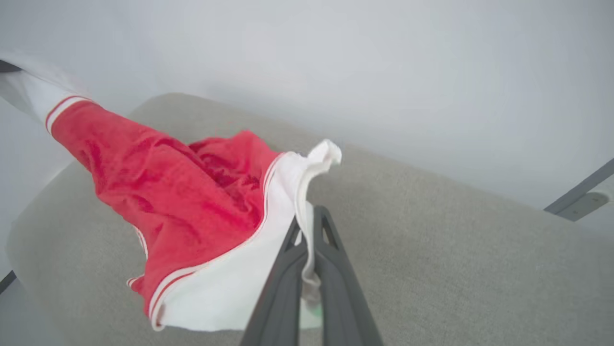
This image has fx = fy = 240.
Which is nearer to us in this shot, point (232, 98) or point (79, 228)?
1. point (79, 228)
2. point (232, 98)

1

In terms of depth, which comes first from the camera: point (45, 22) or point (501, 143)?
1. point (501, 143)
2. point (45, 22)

1

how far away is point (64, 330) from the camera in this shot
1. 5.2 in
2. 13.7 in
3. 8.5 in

2

